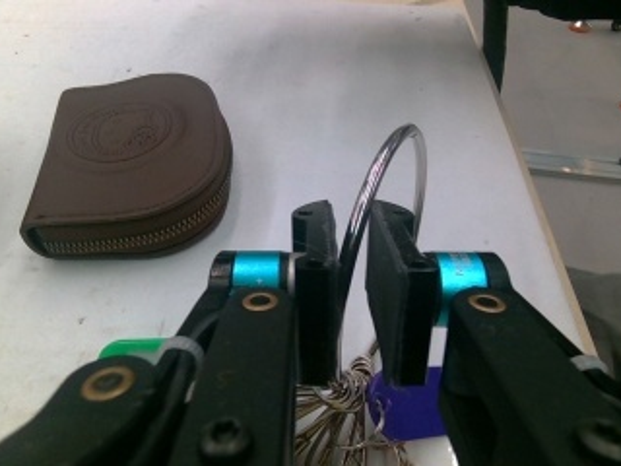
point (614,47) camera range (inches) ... 61.9
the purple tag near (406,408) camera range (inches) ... 5.2
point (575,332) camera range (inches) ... 6.6
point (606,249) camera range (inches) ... 39.6
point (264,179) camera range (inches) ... 8.6
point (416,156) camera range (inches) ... 8.9
